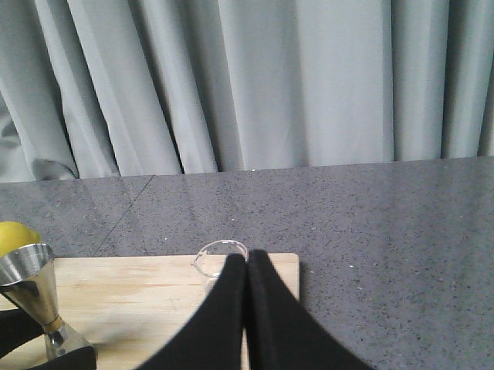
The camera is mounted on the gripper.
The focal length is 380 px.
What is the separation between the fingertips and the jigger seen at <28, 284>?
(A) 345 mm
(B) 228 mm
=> (B) 228 mm
